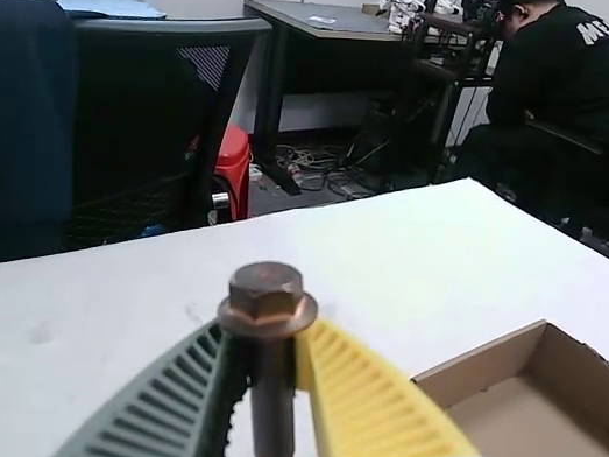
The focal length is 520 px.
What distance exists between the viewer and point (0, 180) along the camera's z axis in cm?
59.8

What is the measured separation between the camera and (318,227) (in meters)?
0.68

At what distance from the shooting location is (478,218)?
0.76 metres

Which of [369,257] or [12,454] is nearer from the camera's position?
[12,454]

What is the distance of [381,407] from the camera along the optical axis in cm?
8.9

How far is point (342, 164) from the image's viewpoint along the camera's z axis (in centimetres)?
259.8

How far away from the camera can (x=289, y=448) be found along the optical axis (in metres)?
0.14

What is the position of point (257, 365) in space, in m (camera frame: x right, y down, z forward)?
(-0.010, 0.030, 0.117)

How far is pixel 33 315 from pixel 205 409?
0.44 meters

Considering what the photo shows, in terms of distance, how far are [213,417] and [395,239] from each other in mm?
597

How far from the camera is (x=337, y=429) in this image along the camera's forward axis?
0.09 meters

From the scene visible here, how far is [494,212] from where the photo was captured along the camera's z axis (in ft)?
2.55

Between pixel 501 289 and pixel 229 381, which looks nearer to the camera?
pixel 229 381

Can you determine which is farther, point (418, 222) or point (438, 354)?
point (418, 222)

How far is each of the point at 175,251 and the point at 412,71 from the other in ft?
6.37

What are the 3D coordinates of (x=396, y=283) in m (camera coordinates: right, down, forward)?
(0.104, 0.062, 0.595)

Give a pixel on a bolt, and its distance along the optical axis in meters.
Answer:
(267,303), 0.110 meters

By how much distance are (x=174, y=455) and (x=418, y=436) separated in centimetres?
3.9
